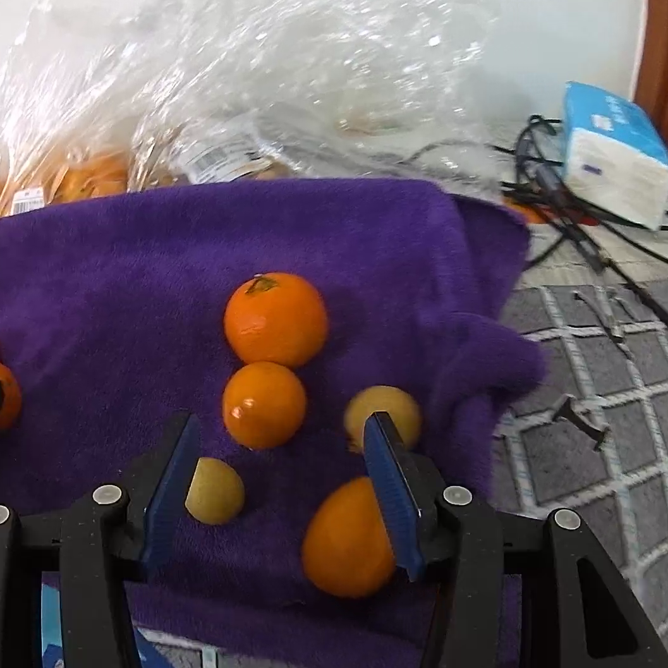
**If each half of the frame held a separate inventory, which half's inventory, left or right, would be missing the purple towel at column 103, row 299?**
right

**Where should a robot be, left or right of the purple towel at column 103, row 299, to push it away from the side edge of the picture it's nearest?**
left

